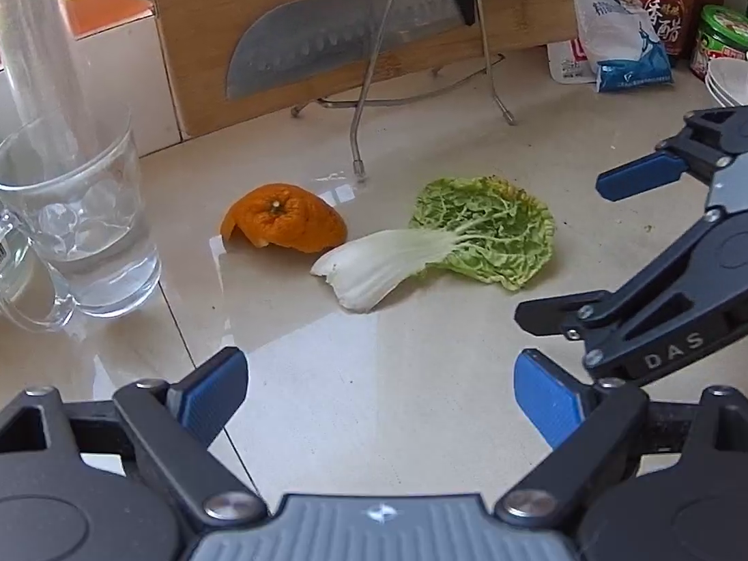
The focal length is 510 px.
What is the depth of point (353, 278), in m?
0.261
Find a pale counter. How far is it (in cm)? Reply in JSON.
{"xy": [401, 392], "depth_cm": 22.5}
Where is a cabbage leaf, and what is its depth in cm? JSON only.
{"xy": [461, 228], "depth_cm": 29.2}
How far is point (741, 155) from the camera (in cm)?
17.8
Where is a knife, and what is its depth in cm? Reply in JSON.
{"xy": [332, 34], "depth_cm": 30.0}
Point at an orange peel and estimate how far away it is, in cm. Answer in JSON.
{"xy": [285, 218], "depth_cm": 26.9}
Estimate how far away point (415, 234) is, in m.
0.288
